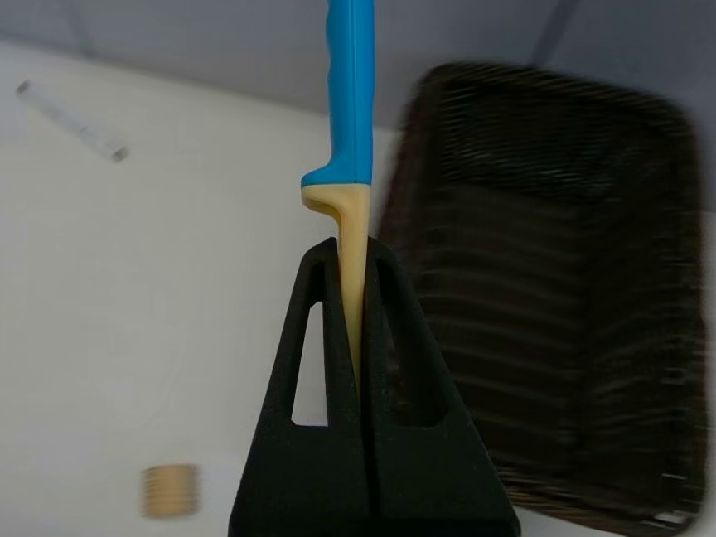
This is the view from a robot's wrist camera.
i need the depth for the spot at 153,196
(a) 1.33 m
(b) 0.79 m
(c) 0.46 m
(c) 0.46 m
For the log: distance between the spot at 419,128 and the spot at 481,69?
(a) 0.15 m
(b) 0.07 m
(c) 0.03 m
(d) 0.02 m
(b) 0.07 m
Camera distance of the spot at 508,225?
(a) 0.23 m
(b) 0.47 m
(b) 0.47 m
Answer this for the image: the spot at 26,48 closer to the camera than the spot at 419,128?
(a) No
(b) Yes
(a) No
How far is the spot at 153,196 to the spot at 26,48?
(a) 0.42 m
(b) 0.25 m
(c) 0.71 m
(b) 0.25 m
